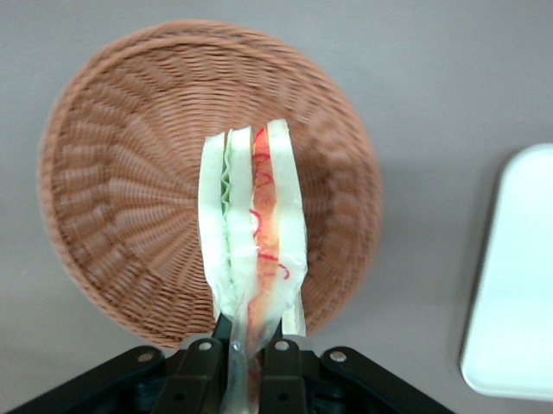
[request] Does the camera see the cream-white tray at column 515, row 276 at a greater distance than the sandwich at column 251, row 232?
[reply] yes
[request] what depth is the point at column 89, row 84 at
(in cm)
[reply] 26.4
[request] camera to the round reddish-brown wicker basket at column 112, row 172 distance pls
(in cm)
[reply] 32.3
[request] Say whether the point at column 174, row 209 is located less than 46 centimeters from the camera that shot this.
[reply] yes
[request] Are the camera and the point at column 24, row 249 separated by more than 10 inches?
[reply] yes
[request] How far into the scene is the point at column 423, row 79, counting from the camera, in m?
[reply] 0.293
